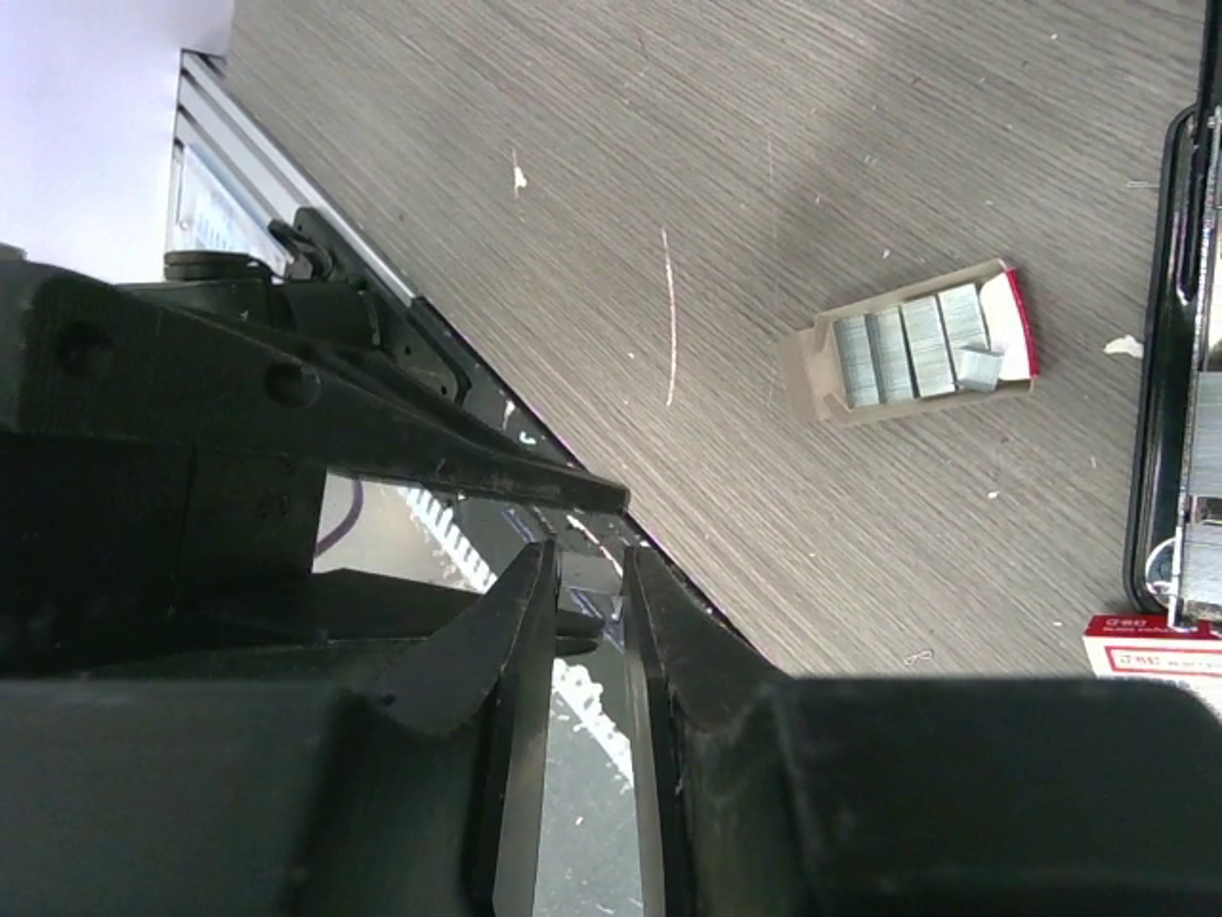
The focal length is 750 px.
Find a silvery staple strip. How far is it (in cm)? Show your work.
Pixel: (923, 319)
Opposite edges: (918, 301), (938, 394)
Size in pixels = sqrt((938 - 918)^2 + (394 - 301)^2) = 95 px
Physical size ≈ 3.4 cm
Depth = focal length * physical size / size in pixels = 750 * 3.4 / 95 = 26.8 cm
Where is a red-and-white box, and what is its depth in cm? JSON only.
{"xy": [1127, 644], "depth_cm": 22.7}
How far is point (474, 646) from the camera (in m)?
0.09
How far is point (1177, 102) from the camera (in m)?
0.21
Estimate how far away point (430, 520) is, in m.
0.50
